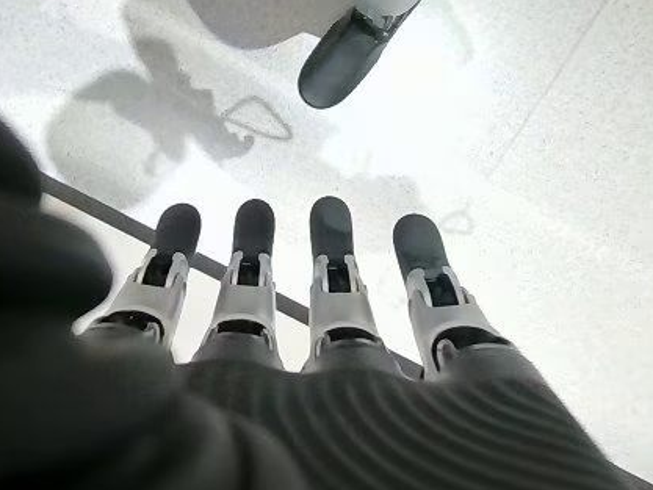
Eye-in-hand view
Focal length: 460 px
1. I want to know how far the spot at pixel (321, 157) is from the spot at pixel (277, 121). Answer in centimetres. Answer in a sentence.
The real-world distance between the spot at pixel (321, 157) and the spot at pixel (277, 121) is approximately 7.0 cm.
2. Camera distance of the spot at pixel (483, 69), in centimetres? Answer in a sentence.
From the viewpoint of this photo, the spot at pixel (483, 69) is 56.6 cm away.
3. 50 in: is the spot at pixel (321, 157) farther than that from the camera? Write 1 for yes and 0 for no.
0
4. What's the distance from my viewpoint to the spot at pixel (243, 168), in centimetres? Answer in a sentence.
The spot at pixel (243, 168) lies at roughly 57.3 cm from the camera.
